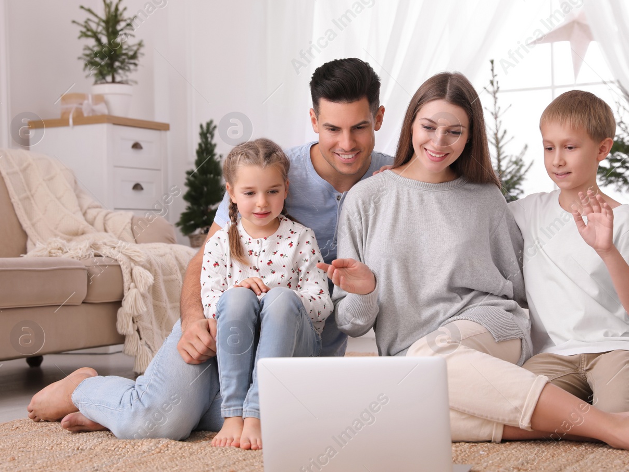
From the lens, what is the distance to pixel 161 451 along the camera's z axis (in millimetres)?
1377

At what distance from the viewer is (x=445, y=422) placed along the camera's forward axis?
996 mm

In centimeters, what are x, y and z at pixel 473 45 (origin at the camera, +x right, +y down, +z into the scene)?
(74, -88, 345)

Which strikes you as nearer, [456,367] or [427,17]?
[456,367]

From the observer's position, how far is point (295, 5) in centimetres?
397

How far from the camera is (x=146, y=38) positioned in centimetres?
444

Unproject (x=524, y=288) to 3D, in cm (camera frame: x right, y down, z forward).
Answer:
(45, 11, 161)

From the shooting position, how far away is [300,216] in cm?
175

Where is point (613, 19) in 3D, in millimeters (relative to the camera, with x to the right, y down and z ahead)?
(1320, -959, 3282)

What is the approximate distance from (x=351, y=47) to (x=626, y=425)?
9.15 feet

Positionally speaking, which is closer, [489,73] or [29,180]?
[29,180]

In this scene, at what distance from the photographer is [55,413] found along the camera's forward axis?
68.8 inches

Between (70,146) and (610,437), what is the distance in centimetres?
315

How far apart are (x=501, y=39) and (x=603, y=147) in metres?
2.13

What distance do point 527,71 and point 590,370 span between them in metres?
2.42

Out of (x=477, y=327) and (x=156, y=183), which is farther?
(x=156, y=183)

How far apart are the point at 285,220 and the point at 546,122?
0.58 meters

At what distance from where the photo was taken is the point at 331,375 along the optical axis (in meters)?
1.01

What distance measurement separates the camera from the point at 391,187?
62.9 inches

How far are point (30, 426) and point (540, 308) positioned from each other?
115 cm

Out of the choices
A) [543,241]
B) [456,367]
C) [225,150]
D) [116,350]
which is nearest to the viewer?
[456,367]

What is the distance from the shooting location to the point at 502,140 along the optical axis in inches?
140

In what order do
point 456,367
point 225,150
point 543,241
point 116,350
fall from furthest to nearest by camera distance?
point 225,150
point 116,350
point 543,241
point 456,367
